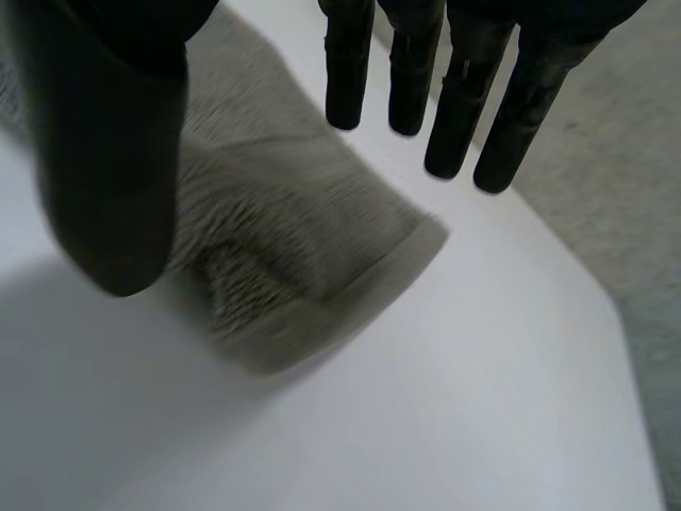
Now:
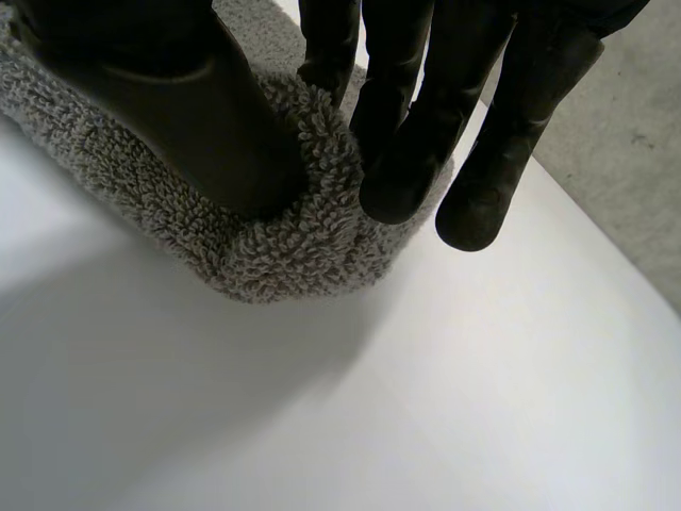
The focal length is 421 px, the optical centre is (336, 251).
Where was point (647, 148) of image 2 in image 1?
[580, 136]
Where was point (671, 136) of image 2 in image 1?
[602, 124]
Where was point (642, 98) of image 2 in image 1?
[574, 86]
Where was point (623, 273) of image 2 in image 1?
[559, 258]
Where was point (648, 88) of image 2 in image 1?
[580, 76]
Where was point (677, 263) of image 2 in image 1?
[609, 247]
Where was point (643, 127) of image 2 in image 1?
[576, 114]
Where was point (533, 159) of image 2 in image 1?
[474, 146]
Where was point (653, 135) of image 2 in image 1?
[586, 123]
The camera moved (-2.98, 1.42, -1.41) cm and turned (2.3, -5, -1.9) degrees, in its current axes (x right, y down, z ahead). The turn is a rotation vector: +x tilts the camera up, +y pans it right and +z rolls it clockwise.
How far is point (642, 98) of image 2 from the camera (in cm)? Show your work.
Same point in image 1: (574, 86)
Lens distortion: small
With the camera's turn undone = (574, 86) rotated by (-2.3, 5, 1.9) degrees = (626, 105)
Disparity in x = 626 − 642 = -16 px
Pixels from centre = 626 − 336 = 290 px
Depth = (focal length × move right − pixels from centre × move ahead) / disparity = (421 × (-2.98) − 290 × (-1.41)) / (-16) = (-1254.58 − (-408.9)) / (-16) = -845.68 / (-16) = 52.9 cm
